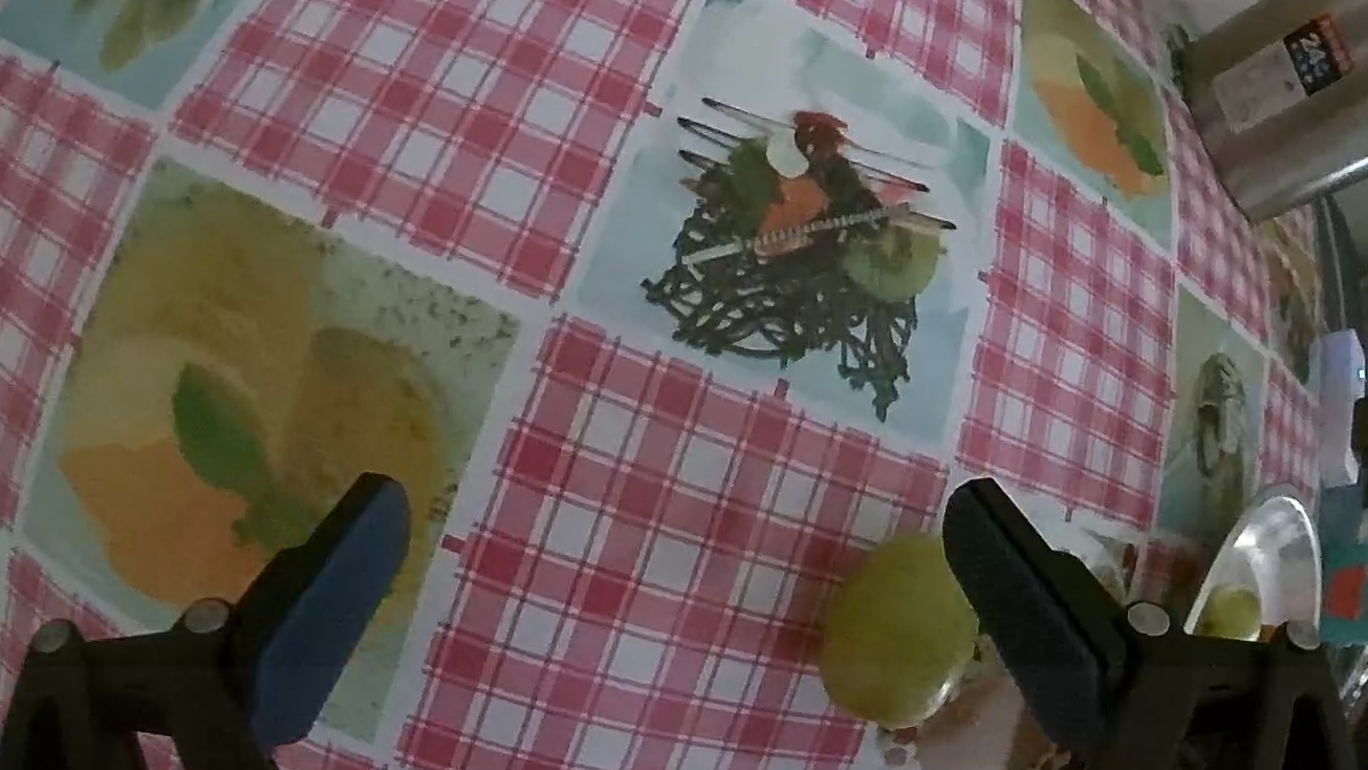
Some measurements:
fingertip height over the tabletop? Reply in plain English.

The tips are 2.5 centimetres up.

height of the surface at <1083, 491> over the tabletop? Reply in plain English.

Its height is 0.0 centimetres.

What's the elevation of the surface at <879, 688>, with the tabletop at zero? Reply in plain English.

It's 3.1 centimetres up.

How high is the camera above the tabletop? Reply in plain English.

It's 15.5 centimetres up.

